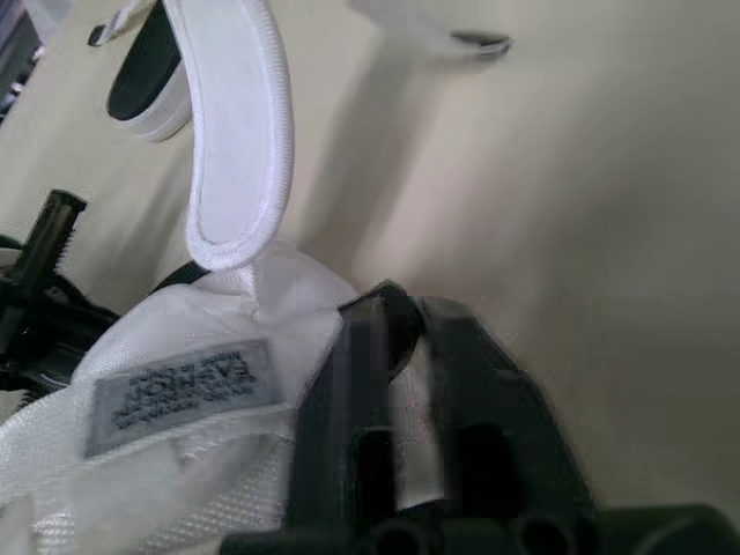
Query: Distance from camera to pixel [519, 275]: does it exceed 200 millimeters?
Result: no
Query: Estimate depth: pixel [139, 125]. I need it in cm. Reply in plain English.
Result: In camera coordinates, pixel [139, 125] has a depth of 27.6 centimeters.
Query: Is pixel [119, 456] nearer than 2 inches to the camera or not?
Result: no
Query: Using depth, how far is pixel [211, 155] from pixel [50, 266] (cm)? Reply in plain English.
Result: Measured point to point, pixel [211, 155] and pixel [50, 266] are 10.6 centimeters apart.
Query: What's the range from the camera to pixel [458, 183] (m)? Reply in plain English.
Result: Looking through the camera, pixel [458, 183] is about 0.143 meters away.
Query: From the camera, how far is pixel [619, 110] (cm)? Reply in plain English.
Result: Pixel [619, 110] lies at roughly 12.2 centimeters from the camera.
